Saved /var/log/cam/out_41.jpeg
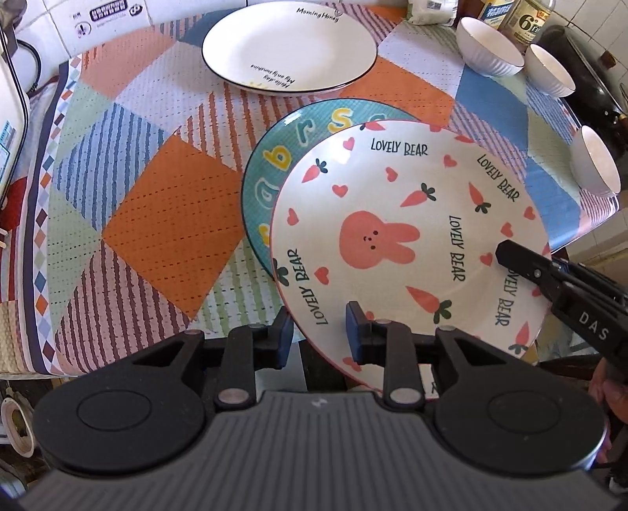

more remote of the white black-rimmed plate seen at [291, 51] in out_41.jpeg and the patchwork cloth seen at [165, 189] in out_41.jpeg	The white black-rimmed plate
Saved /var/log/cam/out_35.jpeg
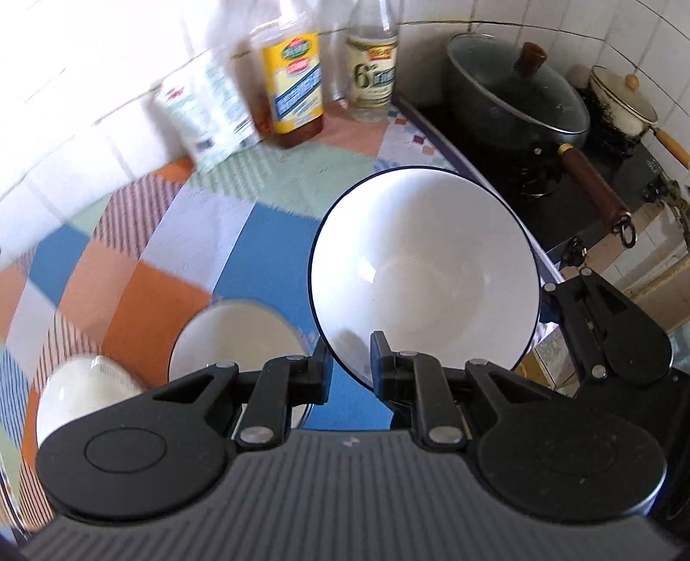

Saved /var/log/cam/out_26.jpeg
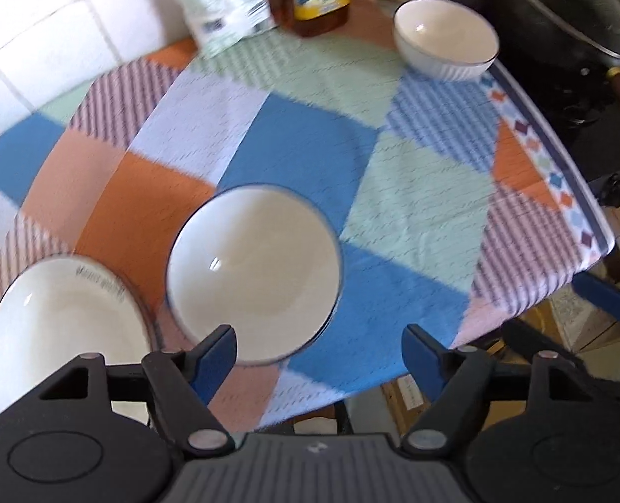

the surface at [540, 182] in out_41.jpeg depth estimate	11.6 inches
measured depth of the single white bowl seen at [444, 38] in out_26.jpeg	14.2 inches
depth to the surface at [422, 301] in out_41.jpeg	7.1 inches
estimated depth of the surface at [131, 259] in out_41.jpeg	8.6 inches
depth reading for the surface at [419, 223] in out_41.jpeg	7.9 inches
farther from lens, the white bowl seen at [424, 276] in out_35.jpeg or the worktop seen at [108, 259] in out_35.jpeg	The worktop
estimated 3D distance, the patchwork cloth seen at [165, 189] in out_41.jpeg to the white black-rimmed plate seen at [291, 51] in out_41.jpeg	8.6 inches
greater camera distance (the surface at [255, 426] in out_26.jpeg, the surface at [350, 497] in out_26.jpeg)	The surface at [255, 426] in out_26.jpeg
